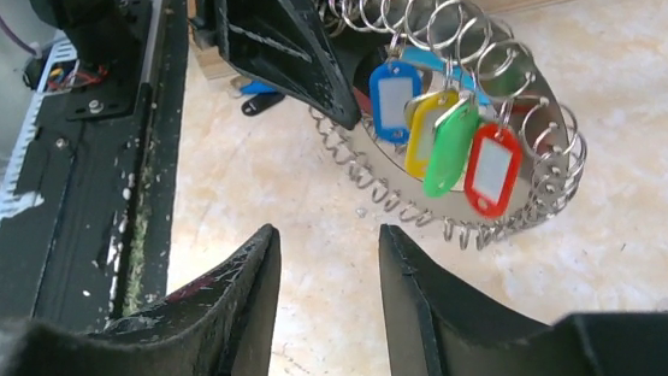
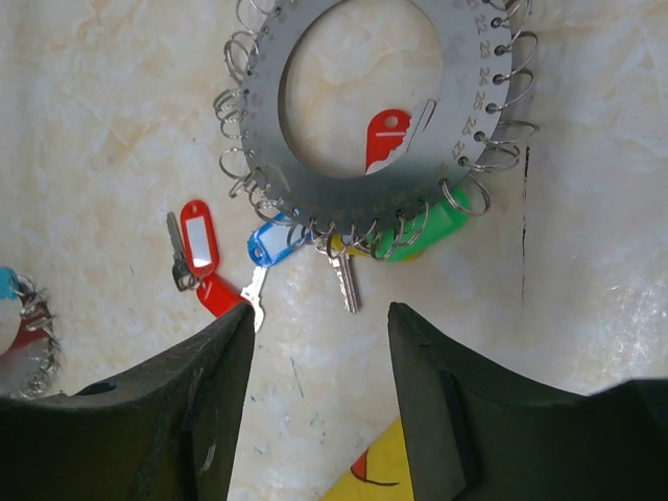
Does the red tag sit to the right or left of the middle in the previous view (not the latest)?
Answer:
Right.
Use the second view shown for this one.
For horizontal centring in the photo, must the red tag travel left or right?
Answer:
Right.
